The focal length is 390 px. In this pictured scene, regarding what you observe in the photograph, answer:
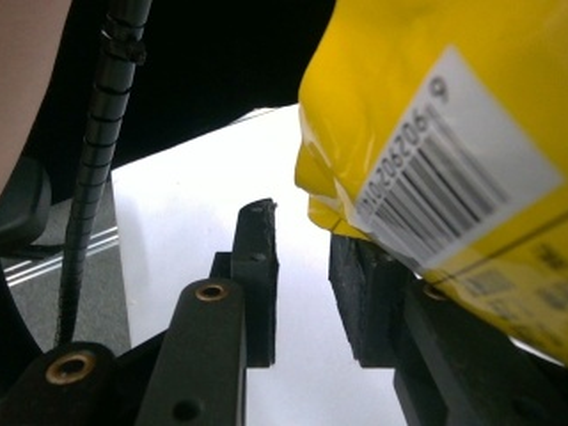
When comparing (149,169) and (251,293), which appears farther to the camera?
(149,169)

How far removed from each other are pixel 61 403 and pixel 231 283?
1.33 inches

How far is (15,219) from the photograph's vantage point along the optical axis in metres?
0.22

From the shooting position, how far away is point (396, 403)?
0.20 meters

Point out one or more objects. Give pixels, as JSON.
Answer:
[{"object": "white barcode label", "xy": [453, 160]}]

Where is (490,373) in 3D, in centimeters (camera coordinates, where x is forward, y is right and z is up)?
(5.4, 2.9, -2.2)

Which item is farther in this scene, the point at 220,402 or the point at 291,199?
the point at 291,199

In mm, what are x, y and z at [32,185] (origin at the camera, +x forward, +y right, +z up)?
(242, -162, 18)

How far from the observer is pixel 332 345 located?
230 millimetres

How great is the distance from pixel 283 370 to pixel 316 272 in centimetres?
6.8

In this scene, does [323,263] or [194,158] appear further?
[194,158]

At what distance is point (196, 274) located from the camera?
0.912 ft

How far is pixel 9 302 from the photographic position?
0.30 metres

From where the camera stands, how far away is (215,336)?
0.205 ft

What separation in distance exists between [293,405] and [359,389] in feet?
0.12

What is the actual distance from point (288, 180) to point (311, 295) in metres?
0.11

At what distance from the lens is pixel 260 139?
1.195ft

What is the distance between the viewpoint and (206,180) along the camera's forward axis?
338mm
